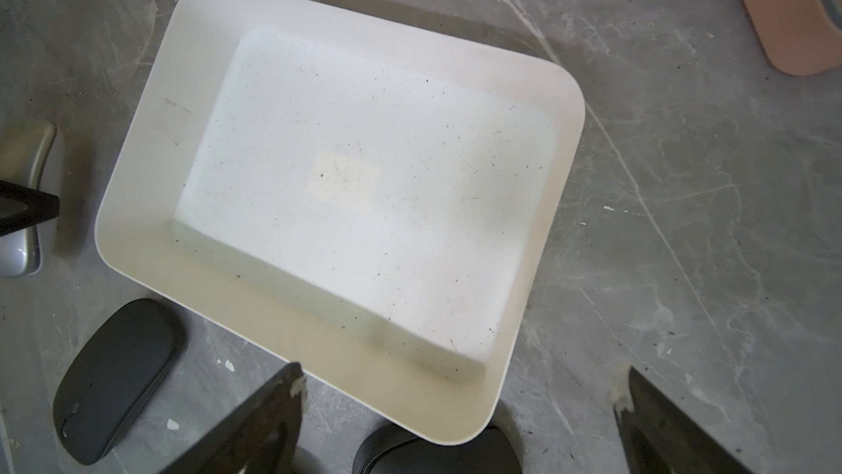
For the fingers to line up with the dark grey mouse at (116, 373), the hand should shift twenty-four centimetres left.
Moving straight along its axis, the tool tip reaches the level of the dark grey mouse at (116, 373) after nine centimetres.
